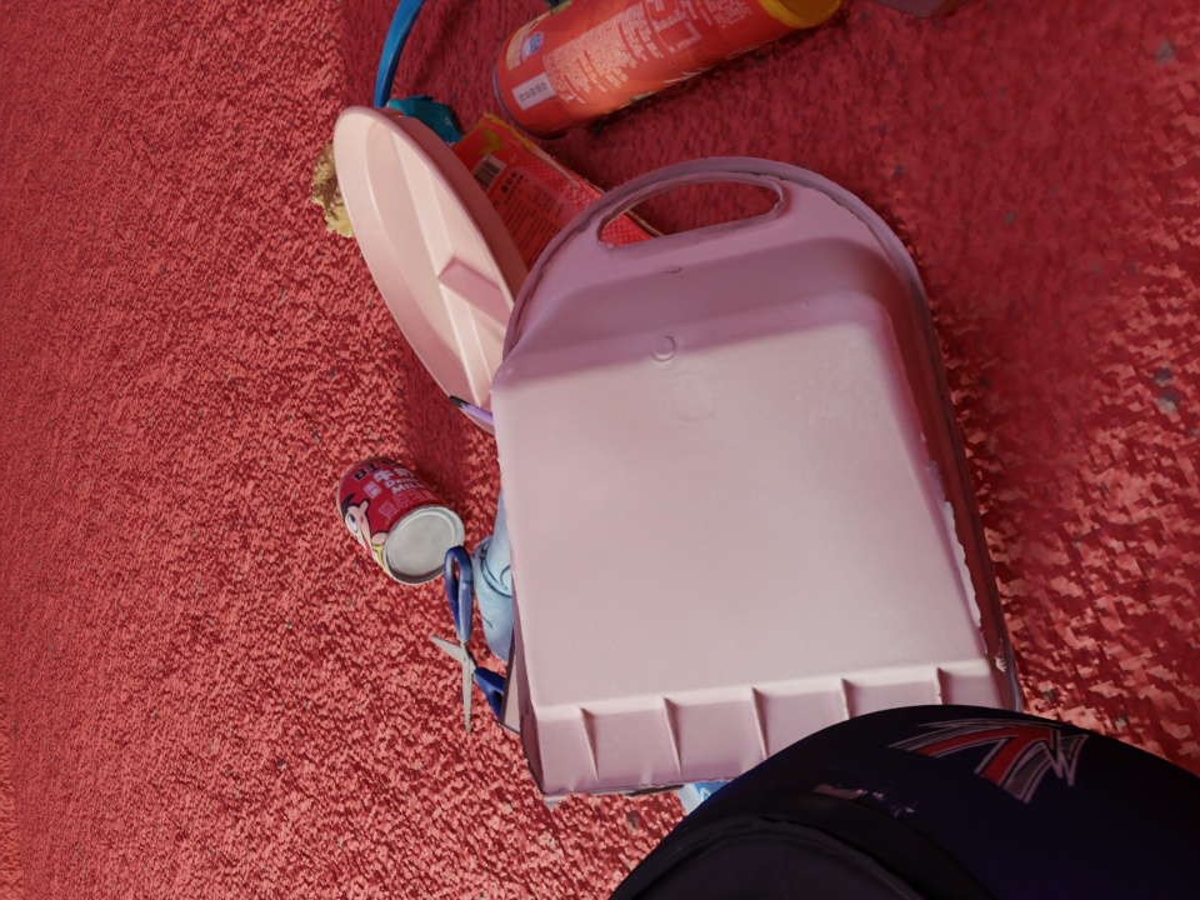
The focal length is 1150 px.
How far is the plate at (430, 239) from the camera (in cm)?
72.5
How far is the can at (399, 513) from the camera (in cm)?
85.8
